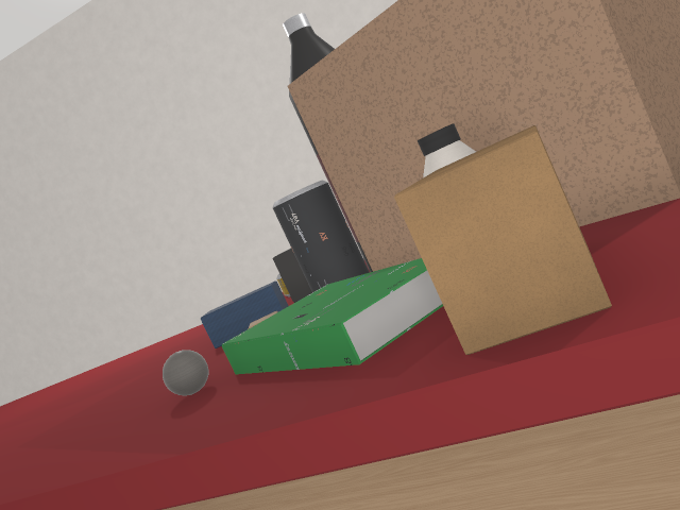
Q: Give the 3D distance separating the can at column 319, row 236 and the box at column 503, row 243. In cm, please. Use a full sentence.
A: Between the can at column 319, row 236 and the box at column 503, row 243, the distance is 36.8cm.
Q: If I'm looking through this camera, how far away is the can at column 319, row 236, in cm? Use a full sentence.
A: The distance from the camera to the can at column 319, row 236 comes out to 63.4cm.
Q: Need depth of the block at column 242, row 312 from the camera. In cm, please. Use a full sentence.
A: Seen from the camera, the block at column 242, row 312 lies at a depth of 69.9cm.
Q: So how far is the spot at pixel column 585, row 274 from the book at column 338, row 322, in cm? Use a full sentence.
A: The estimated distance from the book at column 338, row 322 to the spot at pixel column 585, row 274 is 15.0cm.
